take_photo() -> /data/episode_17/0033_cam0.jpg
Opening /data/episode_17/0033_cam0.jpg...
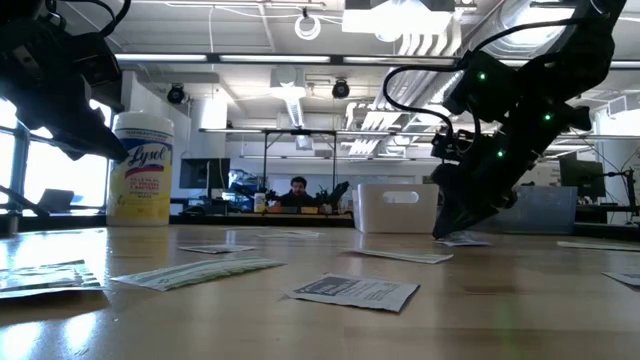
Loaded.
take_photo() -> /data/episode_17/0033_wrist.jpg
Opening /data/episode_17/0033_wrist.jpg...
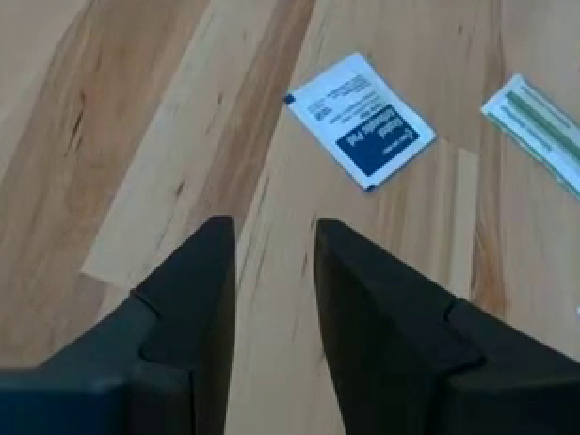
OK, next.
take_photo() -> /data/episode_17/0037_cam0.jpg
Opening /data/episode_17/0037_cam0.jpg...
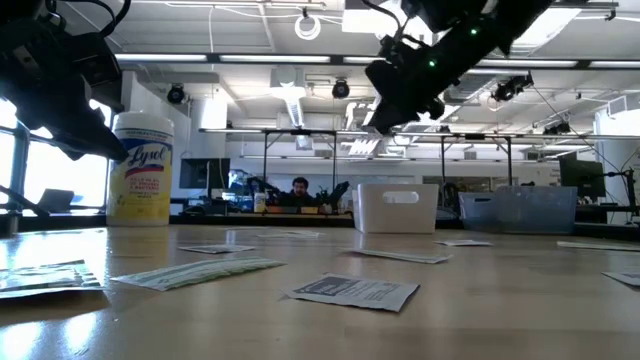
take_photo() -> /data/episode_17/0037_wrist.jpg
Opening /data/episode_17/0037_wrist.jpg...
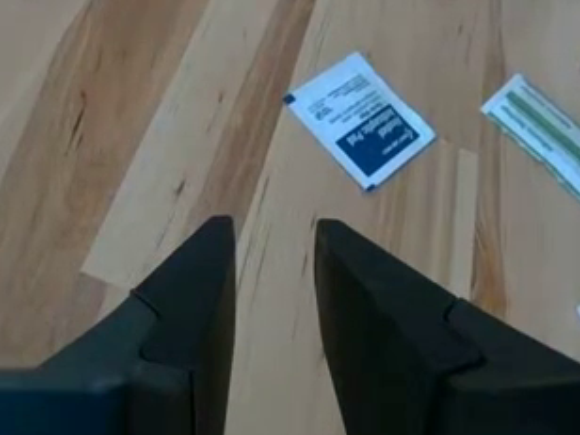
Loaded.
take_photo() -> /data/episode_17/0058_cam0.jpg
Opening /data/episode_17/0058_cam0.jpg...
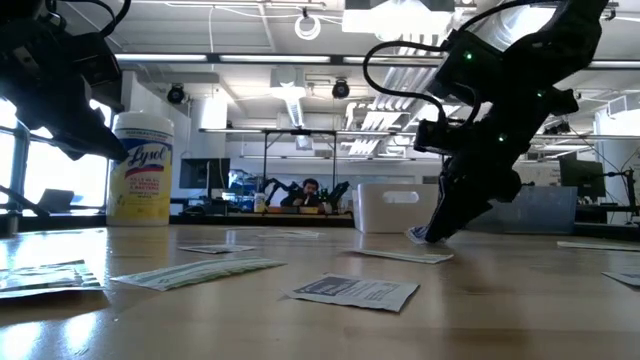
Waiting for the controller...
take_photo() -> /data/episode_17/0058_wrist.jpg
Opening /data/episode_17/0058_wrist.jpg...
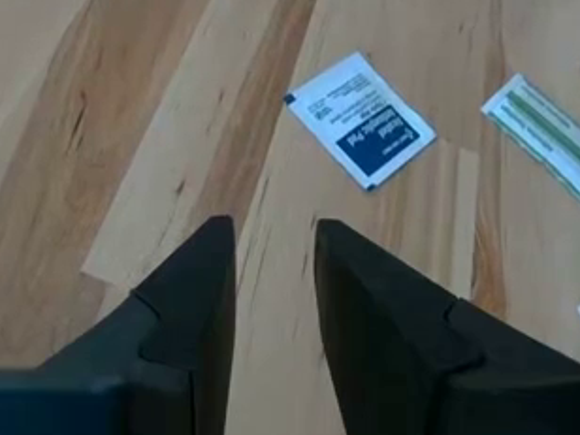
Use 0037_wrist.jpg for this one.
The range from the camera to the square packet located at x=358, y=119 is 251 mm.
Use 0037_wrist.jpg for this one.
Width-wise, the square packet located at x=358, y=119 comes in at 51 mm.
